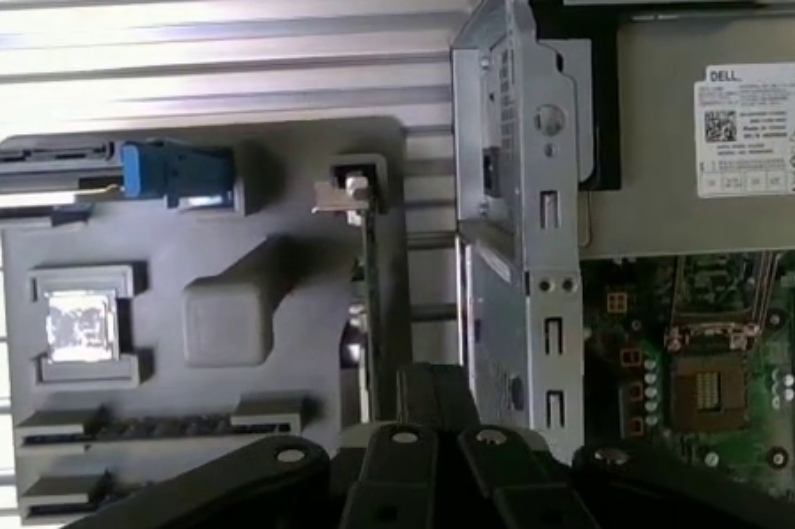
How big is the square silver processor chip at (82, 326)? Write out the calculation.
Physical size ≈ 3.8 cm
Edges: (80, 290), (84, 362)
Size in pixels = √((84 − 80)² + (362 − 290)²) = 72 px
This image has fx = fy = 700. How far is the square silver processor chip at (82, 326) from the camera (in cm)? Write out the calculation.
Distance = focal length × physical size / size in pixels = 700 × 3.8 / 72 = 36.9 cm
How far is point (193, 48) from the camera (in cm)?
37.7
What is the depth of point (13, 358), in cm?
37.1
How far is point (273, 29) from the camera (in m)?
0.377
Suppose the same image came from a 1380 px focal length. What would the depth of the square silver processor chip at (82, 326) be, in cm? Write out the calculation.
Distance = focal length × physical size / size in pixels = 1380 × 3.8 / 72 = 72.8 cm
